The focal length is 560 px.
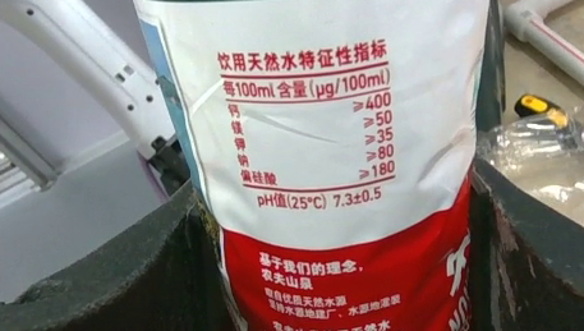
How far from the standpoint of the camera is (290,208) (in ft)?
0.326

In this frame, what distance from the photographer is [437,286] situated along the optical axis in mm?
107

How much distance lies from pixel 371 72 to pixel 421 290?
4.4cm

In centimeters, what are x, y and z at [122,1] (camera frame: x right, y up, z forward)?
(-21.1, 20.4, 71.6)

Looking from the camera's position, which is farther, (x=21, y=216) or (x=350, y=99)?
(x=21, y=216)

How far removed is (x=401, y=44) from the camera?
89mm

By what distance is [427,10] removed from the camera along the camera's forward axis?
0.290ft

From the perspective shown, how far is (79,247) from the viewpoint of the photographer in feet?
2.345

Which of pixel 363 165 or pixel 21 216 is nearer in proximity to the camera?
pixel 363 165

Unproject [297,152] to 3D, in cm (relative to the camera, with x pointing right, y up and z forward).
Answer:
(0.1, 0.2, 9.5)

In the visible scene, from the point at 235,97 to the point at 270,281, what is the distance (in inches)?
1.41

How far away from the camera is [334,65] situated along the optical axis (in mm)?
89

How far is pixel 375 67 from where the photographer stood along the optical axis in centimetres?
8.9

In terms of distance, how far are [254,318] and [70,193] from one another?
2.443 feet

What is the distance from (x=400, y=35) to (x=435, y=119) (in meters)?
0.017

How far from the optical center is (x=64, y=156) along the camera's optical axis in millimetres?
820

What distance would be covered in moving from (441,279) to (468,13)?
5.0 cm

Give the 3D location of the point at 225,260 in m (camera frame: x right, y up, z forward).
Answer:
(-0.013, -0.019, 0.110)

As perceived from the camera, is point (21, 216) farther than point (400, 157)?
Yes

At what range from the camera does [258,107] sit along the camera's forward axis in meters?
0.093
